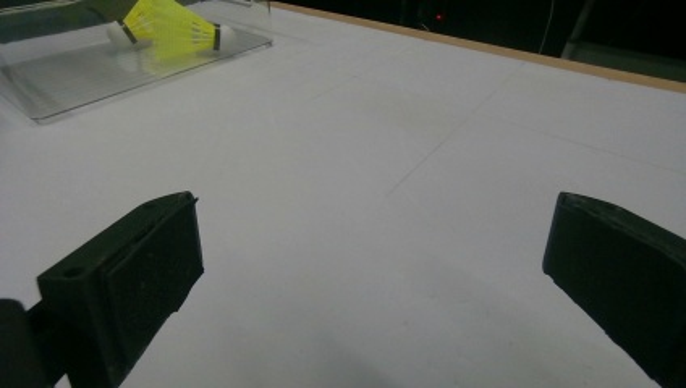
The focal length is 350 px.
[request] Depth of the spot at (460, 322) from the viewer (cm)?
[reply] 15 cm.
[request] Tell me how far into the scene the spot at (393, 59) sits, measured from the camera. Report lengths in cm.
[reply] 38 cm.
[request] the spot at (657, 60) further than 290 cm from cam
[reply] No.
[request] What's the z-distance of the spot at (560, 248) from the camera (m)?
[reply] 0.09 m.
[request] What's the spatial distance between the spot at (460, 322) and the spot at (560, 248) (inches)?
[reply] 3 in.
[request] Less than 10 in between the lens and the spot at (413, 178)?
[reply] Yes.
